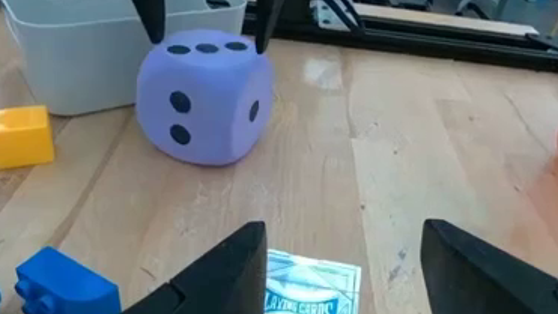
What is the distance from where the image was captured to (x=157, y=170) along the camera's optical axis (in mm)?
361

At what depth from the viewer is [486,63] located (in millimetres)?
603

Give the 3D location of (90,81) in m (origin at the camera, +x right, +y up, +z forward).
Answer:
(-0.150, 0.060, 0.393)

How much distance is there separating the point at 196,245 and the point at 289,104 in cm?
20.1

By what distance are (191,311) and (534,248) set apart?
0.330 m

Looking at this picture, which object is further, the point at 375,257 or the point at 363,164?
the point at 363,164

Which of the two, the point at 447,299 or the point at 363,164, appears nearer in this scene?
the point at 447,299

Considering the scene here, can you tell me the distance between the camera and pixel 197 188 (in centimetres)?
34.9

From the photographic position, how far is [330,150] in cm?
40.7

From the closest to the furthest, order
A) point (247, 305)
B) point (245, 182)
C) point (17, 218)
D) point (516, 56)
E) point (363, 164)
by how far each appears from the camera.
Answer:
point (247, 305) < point (17, 218) < point (245, 182) < point (363, 164) < point (516, 56)

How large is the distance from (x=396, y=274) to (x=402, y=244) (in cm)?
2.9

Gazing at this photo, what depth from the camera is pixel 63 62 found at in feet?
1.224

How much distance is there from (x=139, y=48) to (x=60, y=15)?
0.122m

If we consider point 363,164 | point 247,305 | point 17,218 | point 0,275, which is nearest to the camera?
point 247,305

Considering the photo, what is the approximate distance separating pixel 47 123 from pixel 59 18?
167 mm

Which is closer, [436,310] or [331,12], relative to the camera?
[436,310]

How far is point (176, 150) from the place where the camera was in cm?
36.6

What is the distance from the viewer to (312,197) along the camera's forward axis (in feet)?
1.161

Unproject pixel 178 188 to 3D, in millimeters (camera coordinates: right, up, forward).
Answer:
(-71, -22, 347)

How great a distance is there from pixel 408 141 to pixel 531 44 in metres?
0.333

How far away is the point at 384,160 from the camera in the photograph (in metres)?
0.402

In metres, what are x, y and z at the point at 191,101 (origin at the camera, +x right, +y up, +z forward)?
(-0.060, 0.038, 0.338)

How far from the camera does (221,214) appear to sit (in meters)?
0.329
